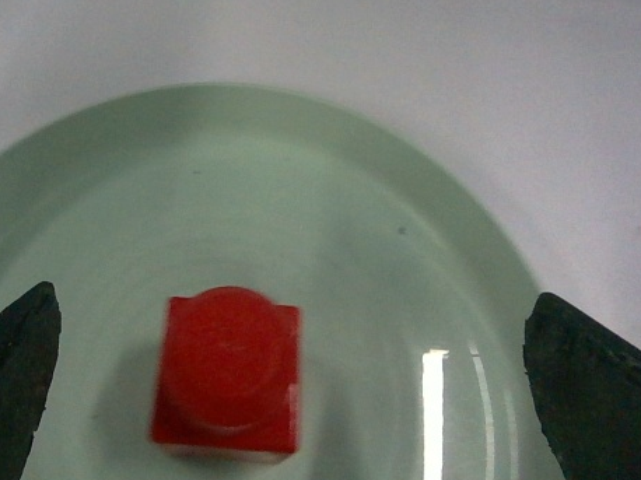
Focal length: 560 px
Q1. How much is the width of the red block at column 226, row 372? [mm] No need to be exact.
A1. 27

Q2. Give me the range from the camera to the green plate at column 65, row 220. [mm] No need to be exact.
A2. 170

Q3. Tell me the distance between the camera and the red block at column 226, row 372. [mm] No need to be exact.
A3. 98

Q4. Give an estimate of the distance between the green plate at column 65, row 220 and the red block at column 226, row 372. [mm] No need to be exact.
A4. 91

